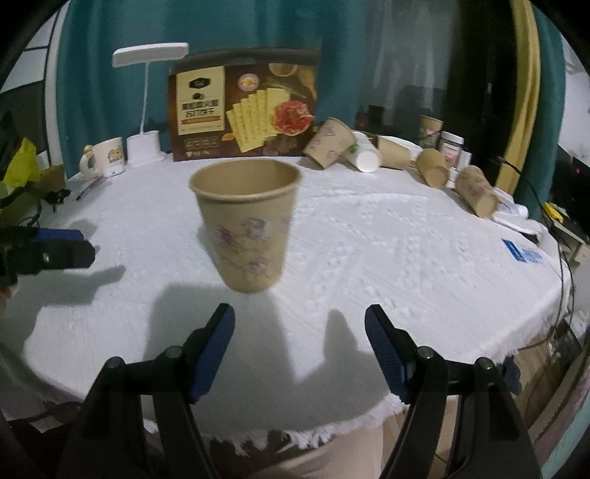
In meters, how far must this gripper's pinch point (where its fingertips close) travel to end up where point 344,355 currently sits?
0.044

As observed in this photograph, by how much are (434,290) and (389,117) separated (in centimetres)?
113.3

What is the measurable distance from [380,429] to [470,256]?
0.228 metres

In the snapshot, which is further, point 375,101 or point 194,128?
point 375,101

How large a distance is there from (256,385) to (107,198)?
0.404m

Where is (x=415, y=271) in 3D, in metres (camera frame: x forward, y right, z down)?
(0.197, 0.113, 0.024)

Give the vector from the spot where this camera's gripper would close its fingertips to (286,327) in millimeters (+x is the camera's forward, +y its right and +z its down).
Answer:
(18, -9, 18)

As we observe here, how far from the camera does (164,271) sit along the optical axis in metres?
0.178

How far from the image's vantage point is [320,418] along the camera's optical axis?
9.9 centimetres

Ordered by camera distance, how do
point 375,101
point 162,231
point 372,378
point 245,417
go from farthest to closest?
point 375,101 > point 162,231 > point 372,378 > point 245,417

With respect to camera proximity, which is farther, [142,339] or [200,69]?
[200,69]

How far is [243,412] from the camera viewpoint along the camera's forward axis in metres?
0.098

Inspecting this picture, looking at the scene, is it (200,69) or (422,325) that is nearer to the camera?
(422,325)

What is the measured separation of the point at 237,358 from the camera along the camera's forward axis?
0.125 m

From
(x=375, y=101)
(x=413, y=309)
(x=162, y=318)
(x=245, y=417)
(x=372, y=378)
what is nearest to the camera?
(x=245, y=417)

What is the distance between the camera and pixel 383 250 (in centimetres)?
22.2

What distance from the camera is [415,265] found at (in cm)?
20.4

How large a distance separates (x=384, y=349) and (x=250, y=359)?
82mm

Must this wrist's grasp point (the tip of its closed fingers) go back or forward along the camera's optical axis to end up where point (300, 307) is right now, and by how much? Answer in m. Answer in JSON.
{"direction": "forward", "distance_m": 0.033}

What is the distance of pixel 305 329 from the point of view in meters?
0.147

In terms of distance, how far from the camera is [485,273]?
0.640 feet

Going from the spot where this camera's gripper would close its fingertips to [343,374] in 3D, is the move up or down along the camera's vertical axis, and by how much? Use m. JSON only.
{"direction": "down", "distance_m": 0.042}

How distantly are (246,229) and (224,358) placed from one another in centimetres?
8.2

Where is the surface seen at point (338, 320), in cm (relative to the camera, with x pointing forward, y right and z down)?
(15.4, 2.9, 5.3)

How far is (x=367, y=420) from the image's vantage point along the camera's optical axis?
0.097m

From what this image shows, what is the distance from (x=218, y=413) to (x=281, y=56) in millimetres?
551

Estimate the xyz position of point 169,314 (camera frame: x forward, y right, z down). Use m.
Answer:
(0.144, -0.096, 0.050)
